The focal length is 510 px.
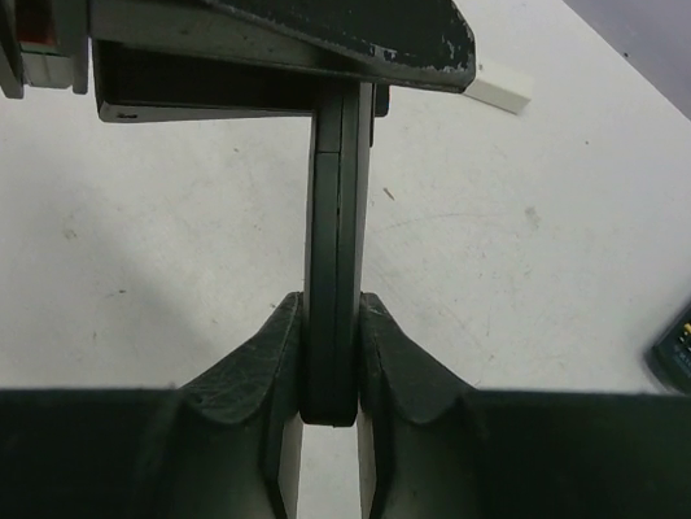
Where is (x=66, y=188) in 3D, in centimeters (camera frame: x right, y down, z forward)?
(-18.9, -4.8, 34.1)

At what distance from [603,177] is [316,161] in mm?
443

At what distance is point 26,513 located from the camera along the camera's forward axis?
0.098 feet

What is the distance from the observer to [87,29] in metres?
0.07

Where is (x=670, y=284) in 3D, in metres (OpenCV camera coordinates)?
(0.285, 0.022, 0.447)

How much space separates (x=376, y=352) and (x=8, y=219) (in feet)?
1.05

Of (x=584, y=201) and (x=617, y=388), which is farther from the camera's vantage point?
(x=584, y=201)

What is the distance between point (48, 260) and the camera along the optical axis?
1.054 ft

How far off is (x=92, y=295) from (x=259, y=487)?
29.9 centimetres

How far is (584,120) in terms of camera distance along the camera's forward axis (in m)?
0.50

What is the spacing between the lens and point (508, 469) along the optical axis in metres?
0.03

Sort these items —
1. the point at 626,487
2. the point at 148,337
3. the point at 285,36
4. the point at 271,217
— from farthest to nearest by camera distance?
the point at 271,217, the point at 148,337, the point at 285,36, the point at 626,487

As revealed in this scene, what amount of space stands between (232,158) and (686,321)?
1.247 ft

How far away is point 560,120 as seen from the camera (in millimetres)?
489

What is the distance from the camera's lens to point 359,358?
4.39 inches

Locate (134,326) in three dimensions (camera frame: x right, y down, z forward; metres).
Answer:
(-0.133, 0.042, 0.320)

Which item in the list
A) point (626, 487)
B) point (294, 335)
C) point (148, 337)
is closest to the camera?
point (626, 487)

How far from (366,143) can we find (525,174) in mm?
373

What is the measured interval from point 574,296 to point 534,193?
95mm

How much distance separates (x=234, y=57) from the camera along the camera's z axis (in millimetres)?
90

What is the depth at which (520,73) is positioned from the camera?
0.46 metres

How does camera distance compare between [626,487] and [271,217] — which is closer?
[626,487]

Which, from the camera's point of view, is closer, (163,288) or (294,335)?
(294,335)
